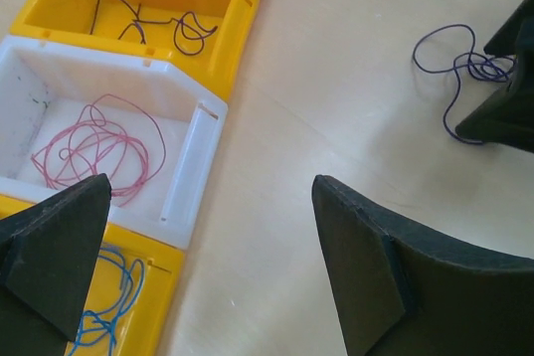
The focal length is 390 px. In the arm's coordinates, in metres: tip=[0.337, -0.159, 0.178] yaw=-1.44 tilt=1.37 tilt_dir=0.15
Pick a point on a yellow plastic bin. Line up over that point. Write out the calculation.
Yellow plastic bin: pixel (175, 4)
Spot straight below the gripper: (243, 259)
Gap right in the picture ≈ -0.060 m
Gap up in the picture ≈ 0.245 m
Picture right, in the arm's axes = (cos(yaw), sin(yaw)) = (cos(-1.44), sin(-1.44)) = (0.130, -0.991)
Picture up, in the arm's axes = (-sin(yaw), cos(yaw)) = (0.991, 0.130)
Move = gap right × picture right + gap up × picture up = -0.060 × (0.130, -0.991) + 0.245 × (0.991, 0.130) = (0.235, 0.091) m
Target = tip + move = (0.337, -0.159) + (0.235, 0.091) = (0.572, -0.068) m
Distance to move = √(0.235² + 0.091²) = 0.252 m
Lined up before the move (within 0.02 m)? 0.252 ≥ 0.02, so no
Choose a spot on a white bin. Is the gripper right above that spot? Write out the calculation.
White bin: pixel (36, 85)
Spot straight below the gripper: (243, 259)
Gap right in the picture ≈ -0.174 m
Gap up in the picture ≈ 0.145 m
Picture right, in the arm's axes = (cos(yaw), sin(yaw)) = (cos(-1.44), sin(-1.44)) = (0.130, -0.991)
Picture up, in the arm's axes = (-sin(yaw), cos(yaw)) = (0.991, 0.130)
Move = gap right × picture right + gap up × picture up = -0.174 × (0.130, -0.991) + 0.145 × (0.991, 0.130) = (0.121, 0.191) m
Target = tip + move = (0.337, -0.159) + (0.121, 0.191) = (0.458, 0.032) m
Distance to move = √(0.121² + 0.191²) = 0.226 m
Lined up (within 0.02 m)? 0.226 ≥ 0.02, so no
